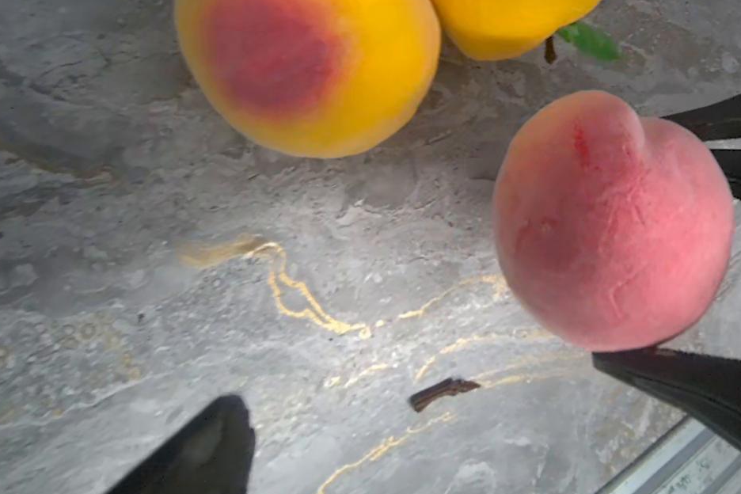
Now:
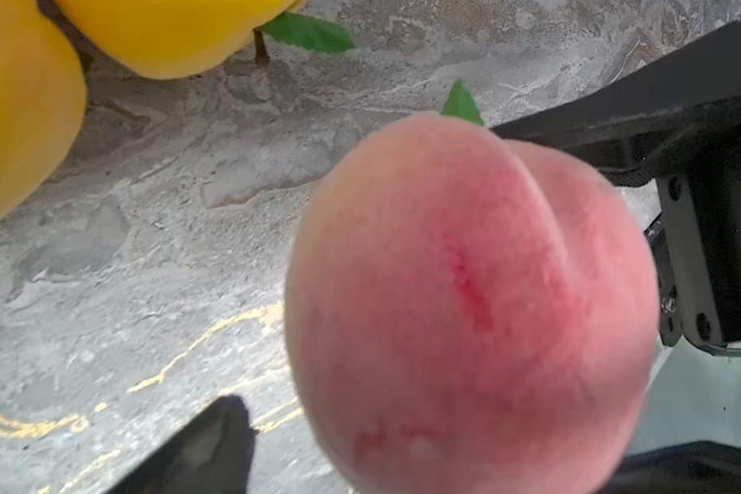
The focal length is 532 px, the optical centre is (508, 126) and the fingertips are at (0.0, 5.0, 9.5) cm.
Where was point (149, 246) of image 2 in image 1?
[428, 199]
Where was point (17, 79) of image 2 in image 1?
[421, 41]
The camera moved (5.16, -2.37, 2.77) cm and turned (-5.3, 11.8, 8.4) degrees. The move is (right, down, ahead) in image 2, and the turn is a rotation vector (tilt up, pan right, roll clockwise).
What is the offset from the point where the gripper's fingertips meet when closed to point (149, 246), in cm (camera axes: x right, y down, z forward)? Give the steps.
In image 1: (428, 199)
Lens distortion: small
Corrected for the turn = (428, 199) rotated by (5.3, -11.8, -8.4) degrees = (321, 171)
Disparity in x = 321 − 149 = 172 px
Pixels from centre = 321 − 508 = -187 px
Depth = (focal length × move right − pixels from centre × move ahead) / disparity = (532 × 5.16 − (-187) × 2.77) / 172 = (2745.12 − (-517.99)) / 172 = 3263.11 / 172 = 19.0 cm
Right of the camera ≈ -12.8 cm
Down from the camera ≈ 4.1 cm
Offset = (right, down, depth) − fingertips = (-12.8, 4.1, 19.0) − (0.0, 5.0, 9.5) = (-12.8, -0.9, 9.5) cm
Between the fingers? no
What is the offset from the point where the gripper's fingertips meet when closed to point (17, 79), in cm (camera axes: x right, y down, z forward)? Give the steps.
In image 1: (421, 41)
Lens distortion: small
Corrected for the turn = (421, 41) rotated by (5.3, -11.8, -8.4) degrees = (284, 6)
Disparity in x = 284 − 17 = 267 px
Pixels from centre = 284 − 508 = -224 px
Depth = (focal length × move right − pixels from centre × move ahead) / disparity = (532 × 5.16 − (-224) × 2.77) / 267 = (2745.12 − (-620.48)) / 267 = 3365.6 / 267 = 12.6 cm
Right of the camera = (x − centre x) × depth / focal length = (17 − 508) × 12.6 / 532 = -11.6 cm
Down from the camera = (y − centre y) × depth / focal length = (79 − 126) × 12.6 / 532 = -1.1 cm
Offset = (right, down, depth) − fingertips = (-11.6, -1.1, 12.6) − (0.0, 5.0, 9.5) = (-11.6, -6.1, 3.1) cm
Between the fingers? no
